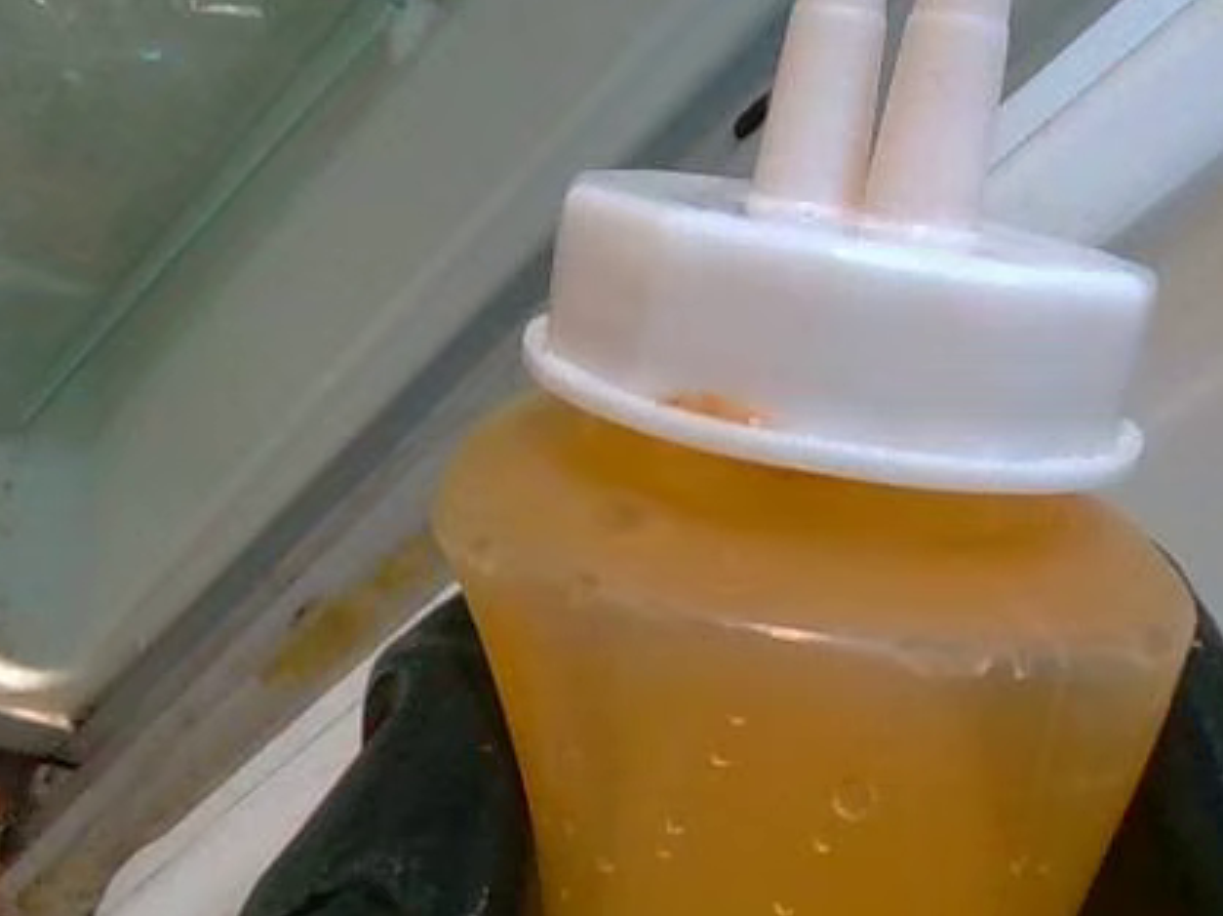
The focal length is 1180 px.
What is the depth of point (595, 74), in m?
0.24
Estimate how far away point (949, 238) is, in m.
0.06
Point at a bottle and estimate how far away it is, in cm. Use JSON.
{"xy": [835, 657], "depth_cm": 5.9}
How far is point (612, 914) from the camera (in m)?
0.07
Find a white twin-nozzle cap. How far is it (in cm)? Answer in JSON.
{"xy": [823, 314], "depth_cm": 5.8}
